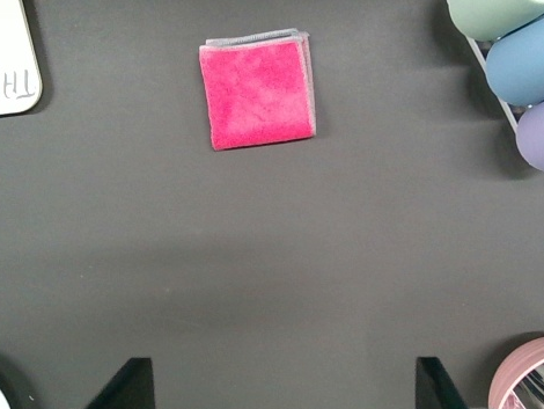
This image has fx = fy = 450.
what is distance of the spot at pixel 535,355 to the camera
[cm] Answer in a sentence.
I'd say 49.4 cm.

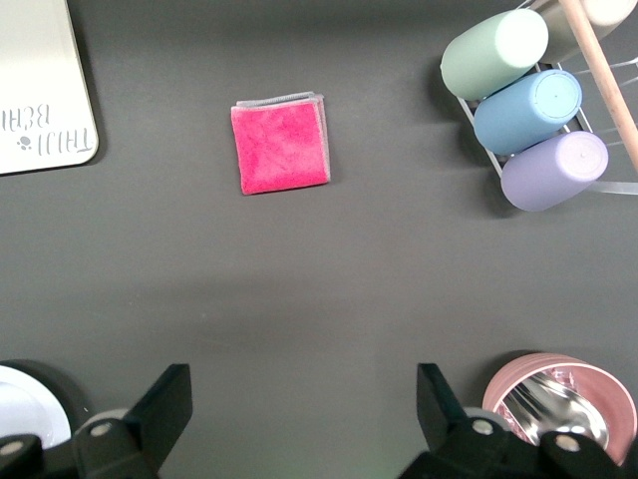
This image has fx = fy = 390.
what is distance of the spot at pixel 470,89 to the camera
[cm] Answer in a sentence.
I'd say 43.6 cm.

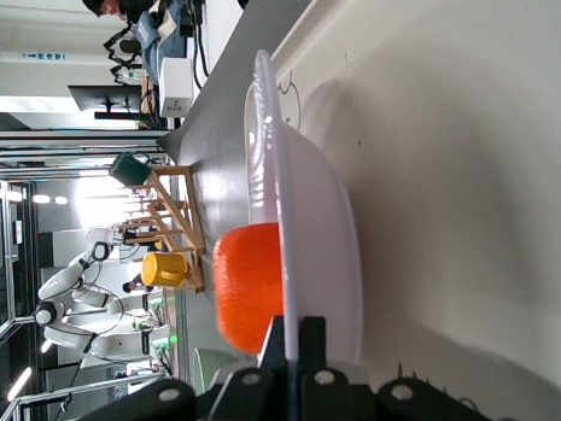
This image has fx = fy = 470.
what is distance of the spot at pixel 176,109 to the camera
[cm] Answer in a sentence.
I'd say 113.1 cm.

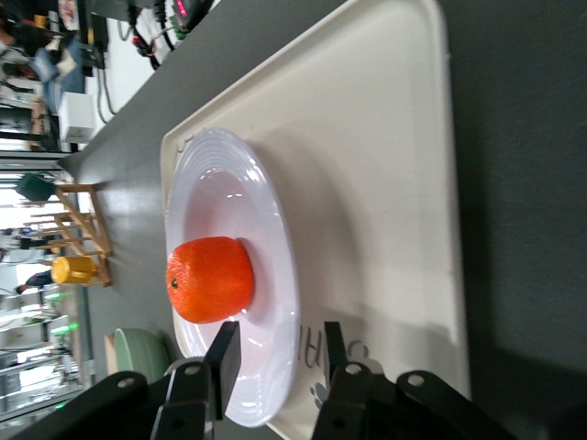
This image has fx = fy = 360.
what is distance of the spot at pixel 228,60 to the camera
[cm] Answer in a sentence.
I'd say 31.0 cm.

